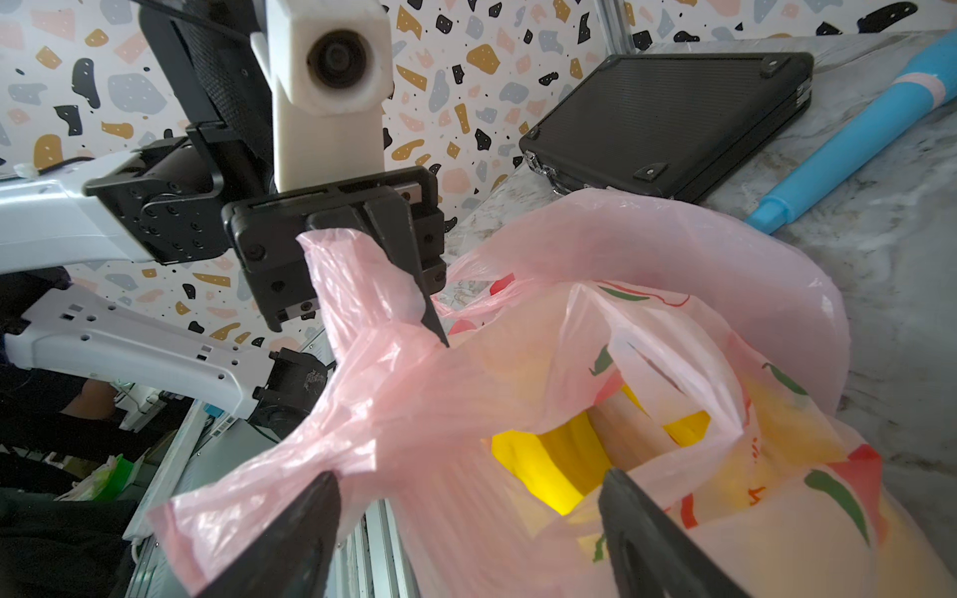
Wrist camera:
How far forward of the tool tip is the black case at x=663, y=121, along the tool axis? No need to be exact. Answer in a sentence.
The approach depth from the fingertips to the black case at x=663, y=121 is about 15 in.
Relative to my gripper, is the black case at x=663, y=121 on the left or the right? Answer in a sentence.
Compared with the jaws, the black case at x=663, y=121 is off to the right.
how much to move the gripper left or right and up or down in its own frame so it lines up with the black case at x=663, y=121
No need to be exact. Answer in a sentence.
To line the gripper up with the black case at x=663, y=121 in its own frame, it should move 9 in right and 3 in up.
